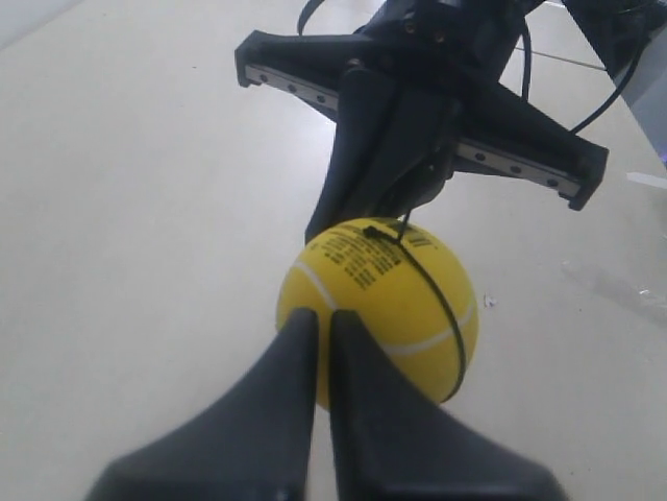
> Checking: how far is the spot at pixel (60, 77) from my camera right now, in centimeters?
51 cm.
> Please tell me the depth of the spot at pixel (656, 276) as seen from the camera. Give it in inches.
17 in.
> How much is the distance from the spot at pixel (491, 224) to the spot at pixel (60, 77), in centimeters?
44 cm.
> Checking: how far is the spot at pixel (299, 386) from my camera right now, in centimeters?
8 cm.
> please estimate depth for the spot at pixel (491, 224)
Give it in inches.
17 in.
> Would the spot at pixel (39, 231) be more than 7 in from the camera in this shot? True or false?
True.
